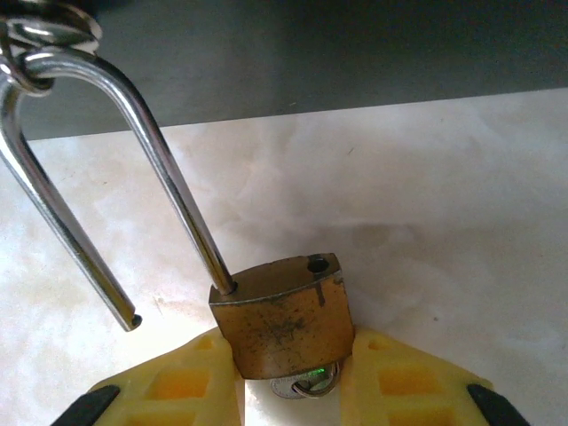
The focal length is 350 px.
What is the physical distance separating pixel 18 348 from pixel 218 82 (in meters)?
0.12

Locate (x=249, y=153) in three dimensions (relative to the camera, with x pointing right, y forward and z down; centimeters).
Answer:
(-1.0, 10.3, -1.9)

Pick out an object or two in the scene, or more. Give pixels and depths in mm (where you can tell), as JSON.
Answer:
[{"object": "shackle", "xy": [169, 177], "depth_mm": 68}, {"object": "key", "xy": [302, 383], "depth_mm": 93}, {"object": "ring", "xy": [49, 27]}]

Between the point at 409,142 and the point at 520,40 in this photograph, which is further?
the point at 409,142

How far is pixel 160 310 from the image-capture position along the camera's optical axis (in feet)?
0.36

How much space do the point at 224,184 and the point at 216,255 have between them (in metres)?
0.03

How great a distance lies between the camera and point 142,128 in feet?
0.20

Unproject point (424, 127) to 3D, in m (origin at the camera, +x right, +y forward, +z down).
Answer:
(0.036, 0.090, -0.023)

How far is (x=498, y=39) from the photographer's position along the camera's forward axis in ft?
0.21

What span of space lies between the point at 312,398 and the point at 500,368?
48 millimetres

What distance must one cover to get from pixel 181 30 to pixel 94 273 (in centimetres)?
5.0

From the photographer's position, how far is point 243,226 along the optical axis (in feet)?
0.34

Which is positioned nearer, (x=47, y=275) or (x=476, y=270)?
(x=476, y=270)

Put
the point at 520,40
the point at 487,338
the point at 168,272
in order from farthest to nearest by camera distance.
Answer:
the point at 168,272
the point at 487,338
the point at 520,40

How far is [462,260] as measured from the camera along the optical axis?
88 millimetres

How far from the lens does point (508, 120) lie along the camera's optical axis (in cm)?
8.5

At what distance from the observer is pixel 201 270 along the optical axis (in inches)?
4.19

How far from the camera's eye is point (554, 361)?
82 millimetres
